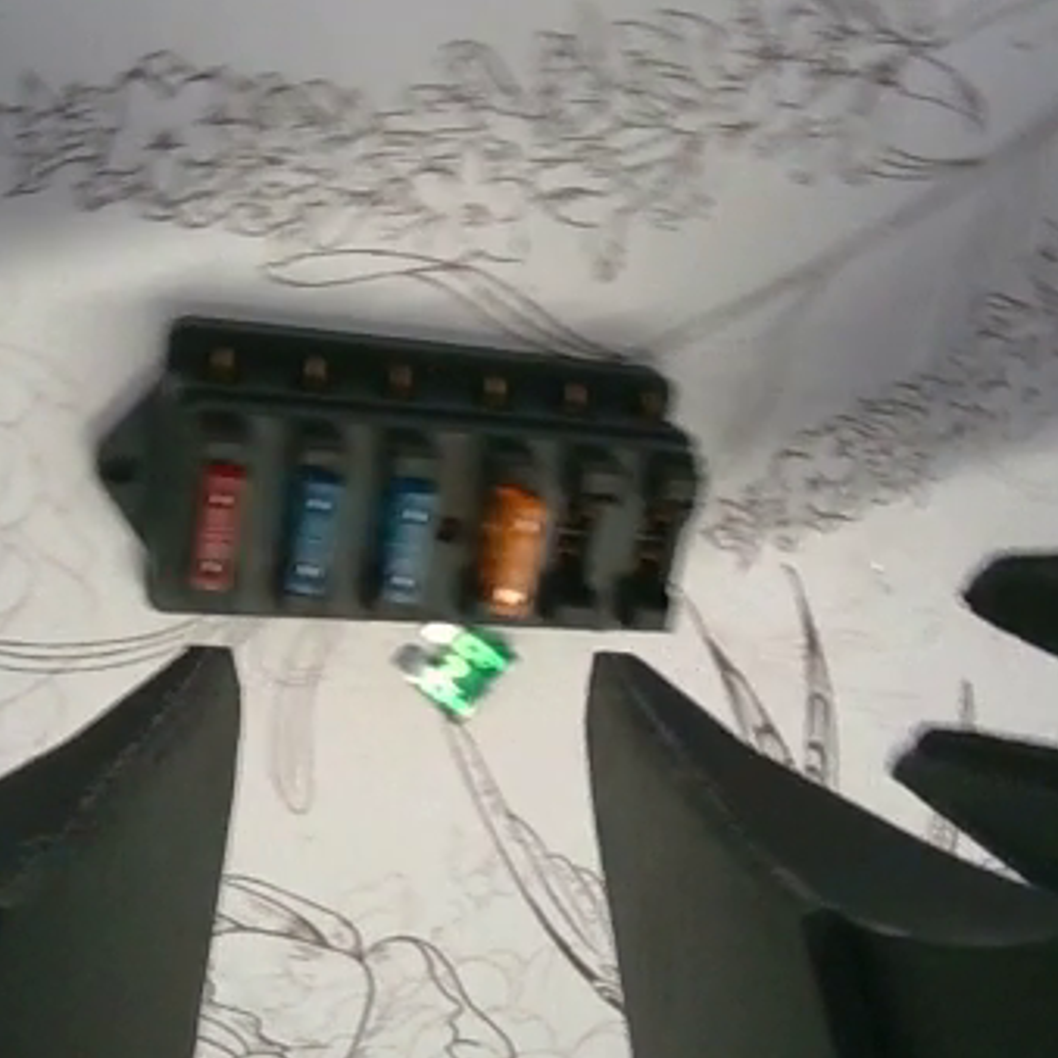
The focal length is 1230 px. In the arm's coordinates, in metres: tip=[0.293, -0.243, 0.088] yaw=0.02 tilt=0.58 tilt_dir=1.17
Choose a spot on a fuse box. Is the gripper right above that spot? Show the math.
Fuse box: pixel (413, 497)
Going straight down, the gripper lands at: (287, 507)
Error right in the image: about 0.022 m
Error up in the image: about 0.001 m
Image right, in the arm's axes = (cos(yaw), sin(yaw)) = (cos(0.02), sin(0.02)) = (1.000, 0.020)
Image up, in the arm's axes = (-sin(yaw), cos(yaw)) = (-0.020, 1.000)
Move = error right * image right + error up * image up = 0.022 * (1.000, 0.020) + 0.001 * (-0.020, 1.000) = (0.022, 0.001) m
Target = tip + move = (0.293, -0.243) + (0.022, 0.001) = (0.315, -0.242) m
Distance to move = sqrt(0.022^2 + 0.001^2) = 0.022 m
Lined up (within 0.02 m)? 0.022 >= 0.02, so no
